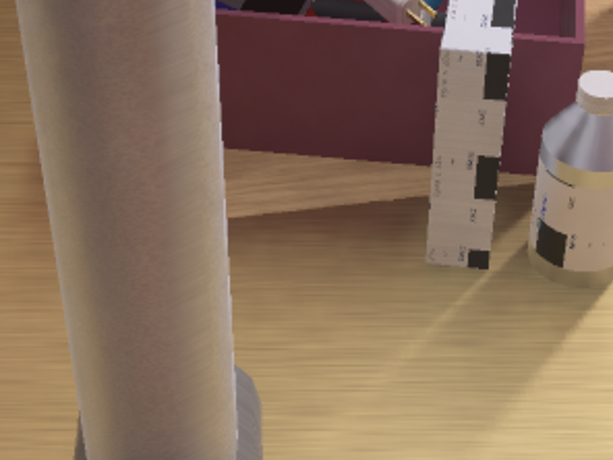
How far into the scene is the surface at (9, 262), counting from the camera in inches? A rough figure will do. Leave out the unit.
40
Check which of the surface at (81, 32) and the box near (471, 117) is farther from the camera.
box near (471, 117)
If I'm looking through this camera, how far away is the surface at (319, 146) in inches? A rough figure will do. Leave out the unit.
43
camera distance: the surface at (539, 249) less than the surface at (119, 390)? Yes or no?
no
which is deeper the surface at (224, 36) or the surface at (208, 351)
surface at (224, 36)
